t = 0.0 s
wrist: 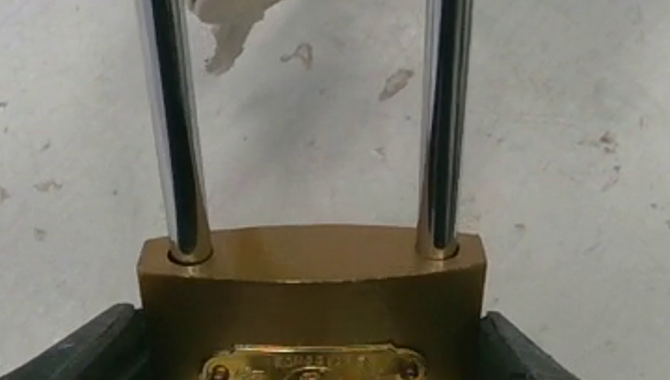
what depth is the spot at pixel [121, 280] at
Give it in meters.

0.172m.

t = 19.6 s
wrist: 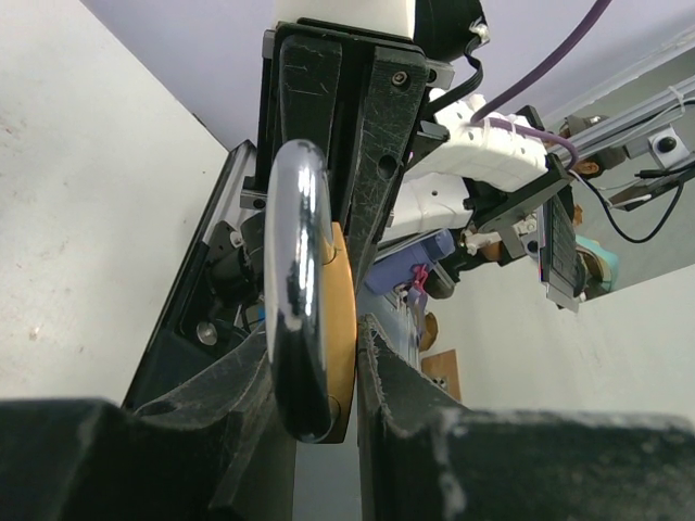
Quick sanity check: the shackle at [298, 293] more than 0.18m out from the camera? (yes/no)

No.

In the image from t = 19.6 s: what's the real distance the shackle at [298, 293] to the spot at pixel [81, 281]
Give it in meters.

0.444m.

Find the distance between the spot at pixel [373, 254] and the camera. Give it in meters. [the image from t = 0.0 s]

0.130m.

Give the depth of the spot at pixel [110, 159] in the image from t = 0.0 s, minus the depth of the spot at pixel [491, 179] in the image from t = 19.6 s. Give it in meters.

-0.278m.

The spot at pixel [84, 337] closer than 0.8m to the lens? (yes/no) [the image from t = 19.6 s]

Yes.

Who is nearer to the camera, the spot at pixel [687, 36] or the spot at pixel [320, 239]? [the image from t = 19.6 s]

The spot at pixel [320, 239].

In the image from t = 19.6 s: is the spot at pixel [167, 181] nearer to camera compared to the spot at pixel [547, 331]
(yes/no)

Yes.

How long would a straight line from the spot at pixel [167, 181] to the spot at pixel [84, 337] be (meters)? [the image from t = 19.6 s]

0.251m.

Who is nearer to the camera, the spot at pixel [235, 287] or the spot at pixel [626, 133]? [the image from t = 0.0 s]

The spot at pixel [235, 287].

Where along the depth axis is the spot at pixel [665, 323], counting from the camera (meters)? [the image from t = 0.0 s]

0.187m.

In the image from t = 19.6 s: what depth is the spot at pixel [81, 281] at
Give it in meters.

0.448m.

